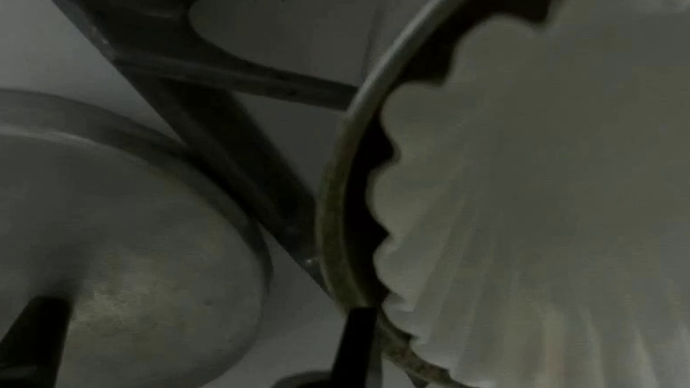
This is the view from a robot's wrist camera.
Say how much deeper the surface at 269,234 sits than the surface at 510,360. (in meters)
0.085
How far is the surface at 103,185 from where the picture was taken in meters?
0.220
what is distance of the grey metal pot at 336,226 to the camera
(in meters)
0.145
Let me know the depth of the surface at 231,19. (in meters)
0.204
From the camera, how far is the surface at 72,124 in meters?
0.215
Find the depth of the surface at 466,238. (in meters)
0.164
